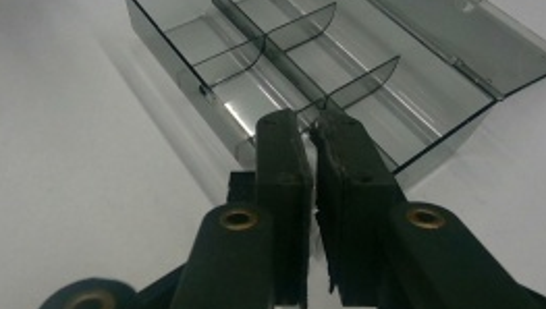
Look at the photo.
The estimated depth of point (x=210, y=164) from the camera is 24.8 centimeters.
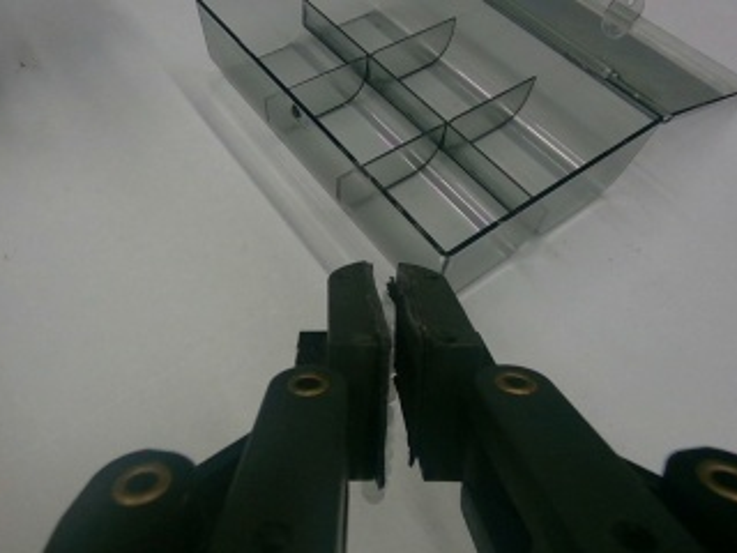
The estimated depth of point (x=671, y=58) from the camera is 31.0 centimeters.
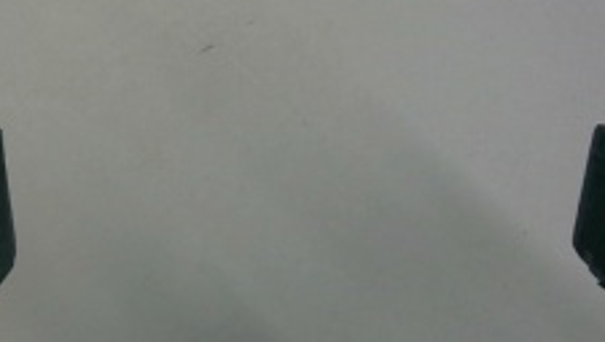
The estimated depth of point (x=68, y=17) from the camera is 18.8 centimeters.
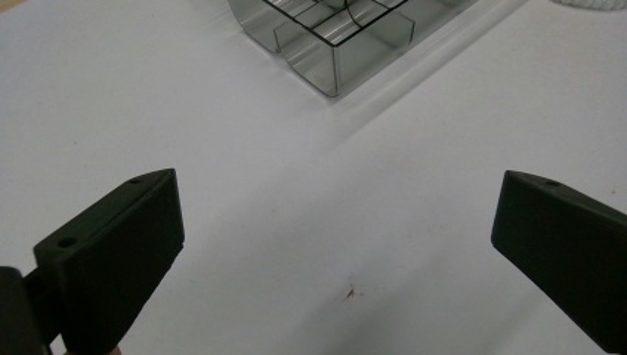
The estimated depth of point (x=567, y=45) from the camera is 19.8 centimeters.
